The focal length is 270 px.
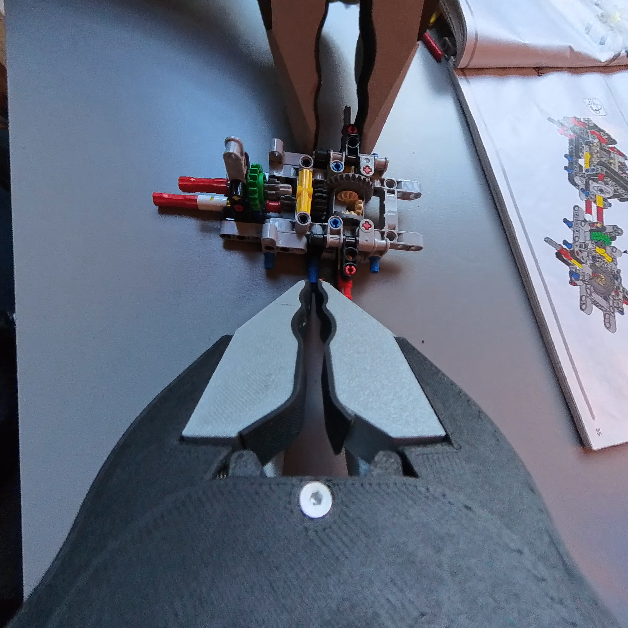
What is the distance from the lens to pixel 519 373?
0.155m

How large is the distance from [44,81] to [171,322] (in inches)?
6.78

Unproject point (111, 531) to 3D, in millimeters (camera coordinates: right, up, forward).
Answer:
(-36, -39, 49)

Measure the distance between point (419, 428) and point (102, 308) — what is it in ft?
0.509

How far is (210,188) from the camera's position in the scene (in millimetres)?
140

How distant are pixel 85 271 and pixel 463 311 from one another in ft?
0.683

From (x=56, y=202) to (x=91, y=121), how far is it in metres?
0.056

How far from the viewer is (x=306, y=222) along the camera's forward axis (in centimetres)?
13.7

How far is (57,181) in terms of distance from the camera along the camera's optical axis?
153 mm

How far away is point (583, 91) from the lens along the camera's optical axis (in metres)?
0.206

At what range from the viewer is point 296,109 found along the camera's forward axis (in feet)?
0.472

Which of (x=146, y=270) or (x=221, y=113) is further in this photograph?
(x=221, y=113)

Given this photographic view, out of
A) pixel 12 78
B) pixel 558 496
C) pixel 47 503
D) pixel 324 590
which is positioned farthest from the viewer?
pixel 12 78

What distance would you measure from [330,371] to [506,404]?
125 mm

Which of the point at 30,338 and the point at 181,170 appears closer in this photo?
the point at 30,338

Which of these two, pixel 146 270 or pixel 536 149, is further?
pixel 536 149

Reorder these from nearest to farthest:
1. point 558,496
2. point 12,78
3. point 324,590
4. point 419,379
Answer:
point 324,590
point 419,379
point 558,496
point 12,78

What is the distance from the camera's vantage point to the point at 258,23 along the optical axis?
0.195 metres

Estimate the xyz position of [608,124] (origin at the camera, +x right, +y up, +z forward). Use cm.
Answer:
(21.8, 14.0, 20.0)

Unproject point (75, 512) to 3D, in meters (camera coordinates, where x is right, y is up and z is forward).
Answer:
(-0.102, -0.085, 0.120)

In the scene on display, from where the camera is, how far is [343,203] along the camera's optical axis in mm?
147

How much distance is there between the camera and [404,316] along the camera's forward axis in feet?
0.511

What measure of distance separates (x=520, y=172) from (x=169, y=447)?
244mm
